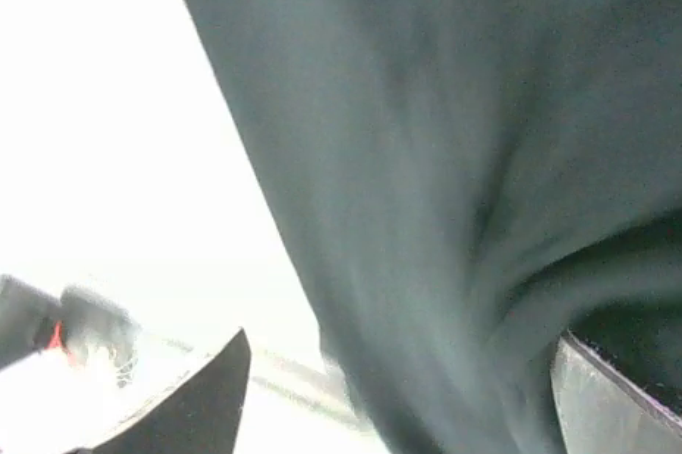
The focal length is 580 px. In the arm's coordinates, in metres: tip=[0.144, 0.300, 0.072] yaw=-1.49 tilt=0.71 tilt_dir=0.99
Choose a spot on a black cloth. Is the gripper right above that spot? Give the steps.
Black cloth: at (523, 128)
Going straight down, the gripper lands at: (452, 301)
Offset right in the image ≈ 0.017 m
Offset up in the image ≈ 0.053 m
Image right, in the arm's axes = (cos(yaw), sin(yaw)) = (cos(-1.49), sin(-1.49)) = (0.081, -0.997)
Image up, in the arm's axes = (-sin(yaw), cos(yaw)) = (0.997, 0.081)
Move = offset right × image right + offset up × image up = 0.017 × (0.081, -0.997) + 0.053 × (0.997, 0.081) = (0.054, -0.013) m
Target = tip + move = (0.144, 0.300) + (0.054, -0.013) = (0.198, 0.287) m
Length of the move = √(0.054² + (-0.013)²) = 0.056 m
Lined up (within 0.02 m)? 0.056 ≥ 0.02, so no
